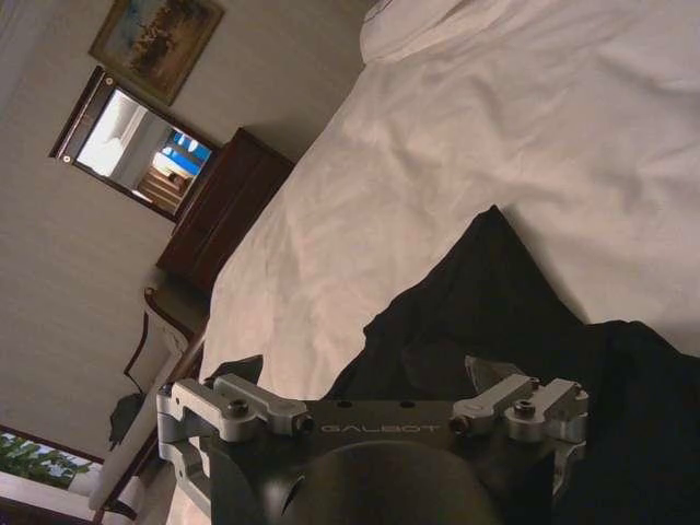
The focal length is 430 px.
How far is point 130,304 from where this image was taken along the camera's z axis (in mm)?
3502

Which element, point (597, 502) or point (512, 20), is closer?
point (597, 502)

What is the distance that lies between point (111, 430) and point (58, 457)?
152.7 centimetres

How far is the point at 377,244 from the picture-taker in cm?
59.0

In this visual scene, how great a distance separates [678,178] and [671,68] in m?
0.107

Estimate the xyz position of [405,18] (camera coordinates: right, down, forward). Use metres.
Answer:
(0.152, -0.631, 1.083)

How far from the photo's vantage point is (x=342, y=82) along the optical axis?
334.2cm

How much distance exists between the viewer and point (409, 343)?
1.284 ft

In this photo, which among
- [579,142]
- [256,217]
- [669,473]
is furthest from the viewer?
[256,217]

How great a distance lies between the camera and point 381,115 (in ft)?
2.680

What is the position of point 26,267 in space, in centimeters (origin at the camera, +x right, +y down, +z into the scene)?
(-243.5, 1.1, 325.0)

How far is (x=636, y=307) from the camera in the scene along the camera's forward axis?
258 millimetres

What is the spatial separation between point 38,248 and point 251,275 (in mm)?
2973

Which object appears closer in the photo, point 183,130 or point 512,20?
point 512,20

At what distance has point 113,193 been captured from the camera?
10.574ft

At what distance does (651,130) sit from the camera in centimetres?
30.4

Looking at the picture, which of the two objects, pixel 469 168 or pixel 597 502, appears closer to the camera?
pixel 597 502

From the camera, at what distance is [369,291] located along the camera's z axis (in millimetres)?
549

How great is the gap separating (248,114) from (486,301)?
326.3cm

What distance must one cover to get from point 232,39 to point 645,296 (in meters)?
3.439

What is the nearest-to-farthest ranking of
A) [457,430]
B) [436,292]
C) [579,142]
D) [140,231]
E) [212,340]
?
[457,430]
[579,142]
[436,292]
[212,340]
[140,231]

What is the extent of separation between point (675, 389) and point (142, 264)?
12.089 feet

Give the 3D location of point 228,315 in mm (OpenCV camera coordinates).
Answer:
(-324, 137, 1184)
